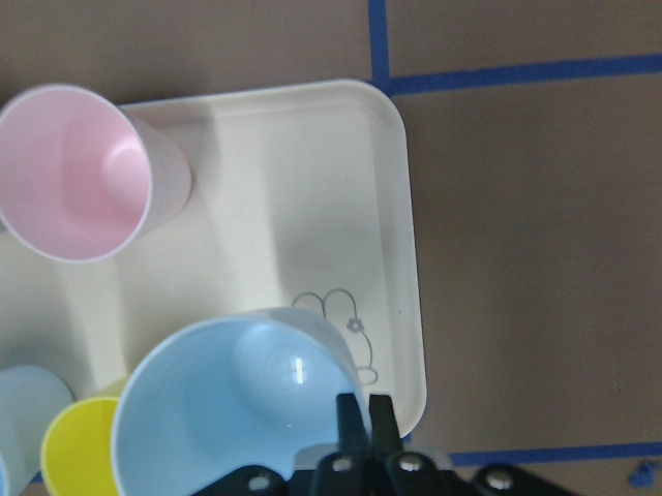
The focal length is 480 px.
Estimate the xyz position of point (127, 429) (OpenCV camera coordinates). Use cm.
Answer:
(-6.7, 5.8, 15.5)

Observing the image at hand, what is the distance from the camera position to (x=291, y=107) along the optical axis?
283mm

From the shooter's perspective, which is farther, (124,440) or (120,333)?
(120,333)

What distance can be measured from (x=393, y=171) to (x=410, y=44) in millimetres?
72

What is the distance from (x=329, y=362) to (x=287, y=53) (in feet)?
0.59

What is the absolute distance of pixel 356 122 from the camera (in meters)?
0.28

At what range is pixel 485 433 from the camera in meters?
0.31

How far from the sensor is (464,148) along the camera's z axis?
0.28 metres

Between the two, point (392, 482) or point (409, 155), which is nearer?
point (392, 482)

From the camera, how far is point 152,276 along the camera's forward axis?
302 mm

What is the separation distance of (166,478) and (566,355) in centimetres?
24.7

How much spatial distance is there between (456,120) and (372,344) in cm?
14.6

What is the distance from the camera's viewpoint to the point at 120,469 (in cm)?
15.0

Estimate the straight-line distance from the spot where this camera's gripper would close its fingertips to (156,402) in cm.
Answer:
7.5

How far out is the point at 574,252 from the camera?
292 millimetres

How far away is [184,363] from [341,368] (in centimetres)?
6.5

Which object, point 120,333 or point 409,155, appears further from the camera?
point 120,333

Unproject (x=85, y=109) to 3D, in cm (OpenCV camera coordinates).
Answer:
(-11.6, -6.6, 22.4)

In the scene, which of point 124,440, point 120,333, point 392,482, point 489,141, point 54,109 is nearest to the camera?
point 392,482

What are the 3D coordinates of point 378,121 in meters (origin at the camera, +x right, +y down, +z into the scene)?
(0.026, -0.075, 0.280)

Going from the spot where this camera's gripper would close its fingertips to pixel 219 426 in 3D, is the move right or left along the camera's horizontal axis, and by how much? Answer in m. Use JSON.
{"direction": "left", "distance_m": 0.059}

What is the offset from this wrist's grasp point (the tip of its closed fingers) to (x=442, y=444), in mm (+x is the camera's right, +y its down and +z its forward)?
(59, 71, 156)

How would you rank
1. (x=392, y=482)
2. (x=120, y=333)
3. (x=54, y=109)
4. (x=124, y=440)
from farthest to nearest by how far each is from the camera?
(x=120, y=333) > (x=54, y=109) > (x=124, y=440) > (x=392, y=482)

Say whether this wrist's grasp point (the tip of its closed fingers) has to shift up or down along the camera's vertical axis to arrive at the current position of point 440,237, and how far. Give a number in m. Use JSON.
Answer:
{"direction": "up", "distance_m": 0.065}

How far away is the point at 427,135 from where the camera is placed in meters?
0.28

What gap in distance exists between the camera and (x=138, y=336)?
0.31 meters

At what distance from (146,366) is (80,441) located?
5.40 inches
